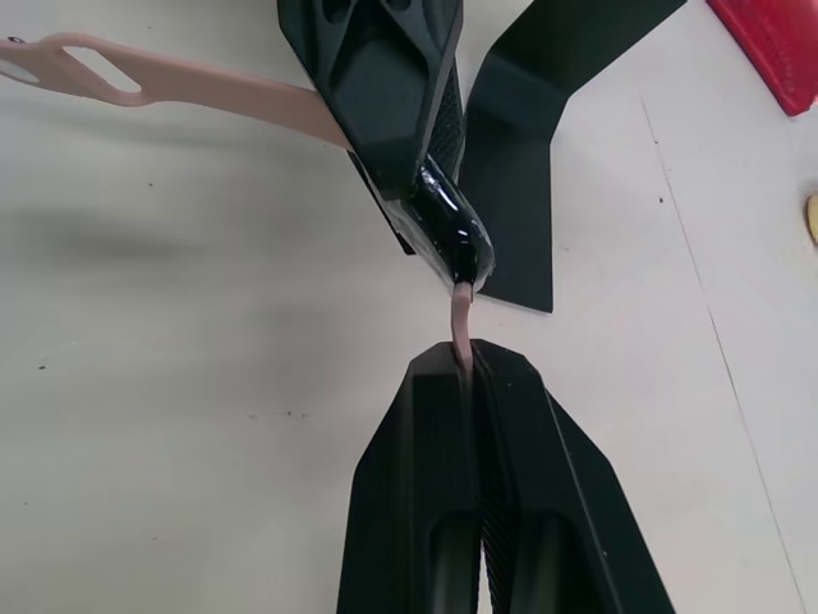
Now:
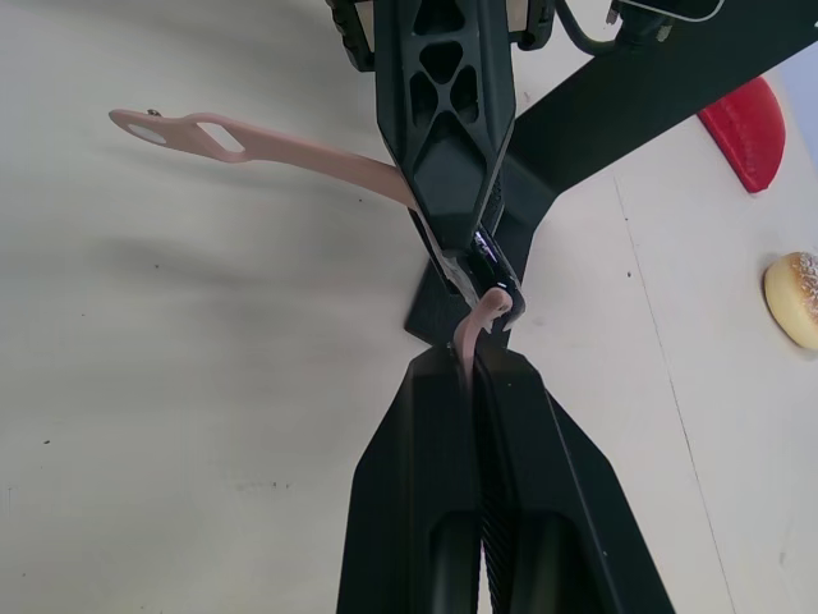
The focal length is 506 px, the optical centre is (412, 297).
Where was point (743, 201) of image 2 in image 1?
[782, 125]
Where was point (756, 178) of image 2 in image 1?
[795, 99]
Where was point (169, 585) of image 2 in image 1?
[149, 543]
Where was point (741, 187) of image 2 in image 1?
[780, 110]
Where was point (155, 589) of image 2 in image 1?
[132, 547]
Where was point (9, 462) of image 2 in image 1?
out of view
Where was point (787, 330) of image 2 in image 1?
out of view
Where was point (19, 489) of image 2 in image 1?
out of view
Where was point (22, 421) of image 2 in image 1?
out of view
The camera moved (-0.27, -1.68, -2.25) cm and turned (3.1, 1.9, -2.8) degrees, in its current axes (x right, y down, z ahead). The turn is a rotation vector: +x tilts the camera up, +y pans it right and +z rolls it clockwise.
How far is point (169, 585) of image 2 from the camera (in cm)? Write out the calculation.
Match in image 1: (149, 543)
Lens distortion: small
Corrected for the turn = (149, 543) rotated by (-3.1, -1.9, 2.8) degrees = (106, 568)
Shift in x = 106 - 169 = -63 px
Pixels from centre = 106 - 412 = -306 px
Depth = (focal length * move right - pixels from centre * move ahead) / shift = (506 * (-0.27) - (-306) * (-2.25)) / (-63) = (-136.62 - 688.5) / (-63) = -825.12 / (-63) = 13.1 cm
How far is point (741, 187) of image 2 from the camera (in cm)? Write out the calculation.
Match in image 1: (780, 110)
Lens distortion: small
Corrected for the turn = (780, 110) rotated by (-3.1, -1.9, 2.8) degrees = (757, 161)
Shift in y = 161 - 187 = -26 px
Pixels from centre = 161 - 297 = -136 px
Depth = (focal length * move down - pixels from centre * move ahead) / shift = (506 * (-1.68) - (-136) * (-2.25)) / (-26) = (-850.08 - 306) / (-26) = -1156.08 / (-26) = 44.5 cm
